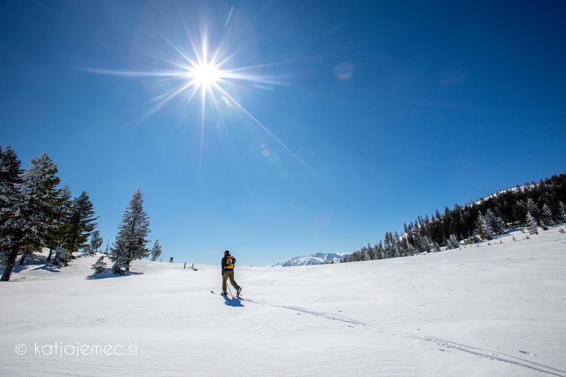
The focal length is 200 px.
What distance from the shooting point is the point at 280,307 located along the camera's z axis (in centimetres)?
739

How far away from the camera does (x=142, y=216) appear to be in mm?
26578

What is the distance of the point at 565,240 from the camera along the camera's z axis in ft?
73.4

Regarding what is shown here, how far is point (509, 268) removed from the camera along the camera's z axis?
13680mm

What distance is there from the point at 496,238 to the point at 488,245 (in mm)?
45801

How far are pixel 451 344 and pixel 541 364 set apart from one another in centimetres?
126

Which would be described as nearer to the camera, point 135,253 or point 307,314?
point 307,314

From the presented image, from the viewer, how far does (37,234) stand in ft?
68.1

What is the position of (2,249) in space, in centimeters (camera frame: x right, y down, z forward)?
(-2681, 582, 1947)

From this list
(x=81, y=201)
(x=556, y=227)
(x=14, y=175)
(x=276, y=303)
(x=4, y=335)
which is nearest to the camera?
(x=4, y=335)

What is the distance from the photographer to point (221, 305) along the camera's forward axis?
759 cm

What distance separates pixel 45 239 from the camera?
23.1 m

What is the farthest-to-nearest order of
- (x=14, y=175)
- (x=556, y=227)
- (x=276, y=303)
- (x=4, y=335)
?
(x=556, y=227)
(x=14, y=175)
(x=276, y=303)
(x=4, y=335)

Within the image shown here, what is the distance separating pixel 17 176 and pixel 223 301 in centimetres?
2898

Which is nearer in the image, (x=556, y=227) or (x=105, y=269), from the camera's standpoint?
(x=105, y=269)

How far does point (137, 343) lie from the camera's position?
13.8 feet

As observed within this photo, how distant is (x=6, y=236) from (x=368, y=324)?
31412mm

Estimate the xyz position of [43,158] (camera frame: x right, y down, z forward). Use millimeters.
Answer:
(-26155, -3231, 22219)

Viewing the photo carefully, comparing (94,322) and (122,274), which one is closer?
(94,322)

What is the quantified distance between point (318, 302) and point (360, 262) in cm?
1888

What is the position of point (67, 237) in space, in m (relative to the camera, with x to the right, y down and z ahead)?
(-31.40, 7.13, 29.72)

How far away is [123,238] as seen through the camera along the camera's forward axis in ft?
80.1

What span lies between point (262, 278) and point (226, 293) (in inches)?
244
